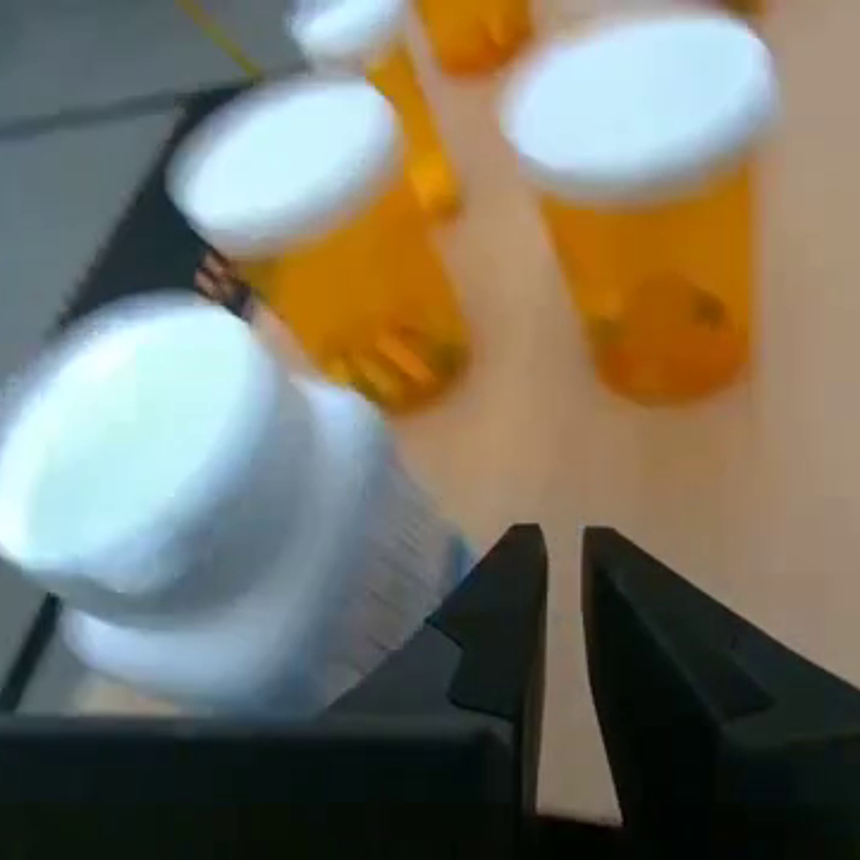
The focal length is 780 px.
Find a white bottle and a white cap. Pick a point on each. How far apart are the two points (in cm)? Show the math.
White bottle: at (189, 490), depth ≈ 7.9 cm
White cap: at (641, 99), depth ≈ 12.6 cm
Gap in the image plane ≈ 8.3 cm
Depth gap = 12.6 - 7.9 = 4.7 cm
Total distance = √(gap in the image plane² + depth gap²) = √(8.3² + 4.7²) = 9.5 cm
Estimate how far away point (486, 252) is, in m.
0.21
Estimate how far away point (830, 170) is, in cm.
19.0
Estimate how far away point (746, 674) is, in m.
0.07
